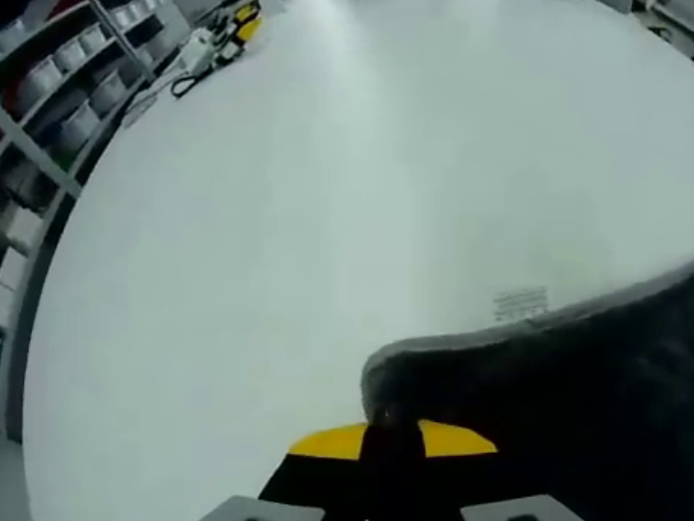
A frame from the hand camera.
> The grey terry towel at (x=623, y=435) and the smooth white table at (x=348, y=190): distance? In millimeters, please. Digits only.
204
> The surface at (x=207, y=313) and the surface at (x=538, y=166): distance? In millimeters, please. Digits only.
231
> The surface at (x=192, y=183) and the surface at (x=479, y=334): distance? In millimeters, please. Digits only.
306
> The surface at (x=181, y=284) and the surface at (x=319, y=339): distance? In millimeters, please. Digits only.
138
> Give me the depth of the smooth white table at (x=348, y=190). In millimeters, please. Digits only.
206
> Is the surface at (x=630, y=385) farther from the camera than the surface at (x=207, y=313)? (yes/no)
no
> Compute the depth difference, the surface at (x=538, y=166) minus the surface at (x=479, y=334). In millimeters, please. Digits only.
31
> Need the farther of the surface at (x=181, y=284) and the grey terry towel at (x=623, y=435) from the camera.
surface at (x=181, y=284)
